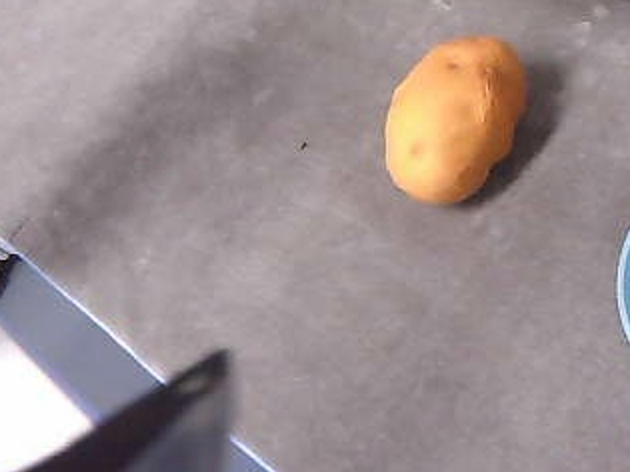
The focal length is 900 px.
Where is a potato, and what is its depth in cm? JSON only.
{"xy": [459, 103], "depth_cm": 44.3}
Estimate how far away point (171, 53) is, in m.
0.635
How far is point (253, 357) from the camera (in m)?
0.479
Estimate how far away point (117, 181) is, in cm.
58.9
